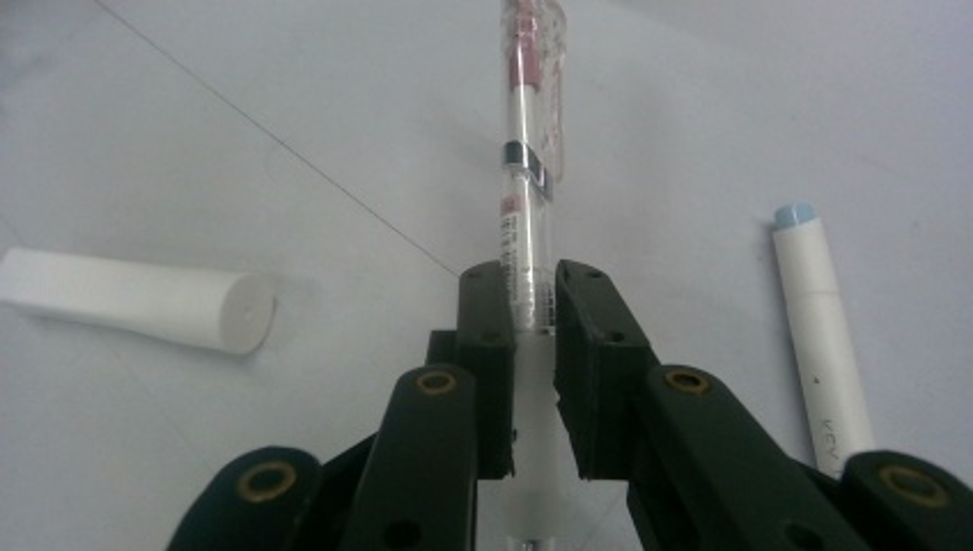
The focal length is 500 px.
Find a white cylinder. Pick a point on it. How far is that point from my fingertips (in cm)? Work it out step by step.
Where the fingertips would meet: pixel (524, 303), depth ≈ 11.2 cm
White cylinder: pixel (148, 301), depth ≈ 14.6 cm
Ahead = object depth − fingertip depth = 14.6 − 11.2 = 3.4 cm
Right of the fingertips ≈ -10.8 cm
Down from the fingertips ≈ 0.1 cm
Total distance = √(ahead² + right² + down²) = √(3.4² + (-10.8)² + 0.1²) = 11.3 cm
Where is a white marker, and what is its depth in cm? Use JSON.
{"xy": [822, 338], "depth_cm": 13.0}
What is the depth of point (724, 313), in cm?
14.5
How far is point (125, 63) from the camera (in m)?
0.219
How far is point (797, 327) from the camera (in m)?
0.135
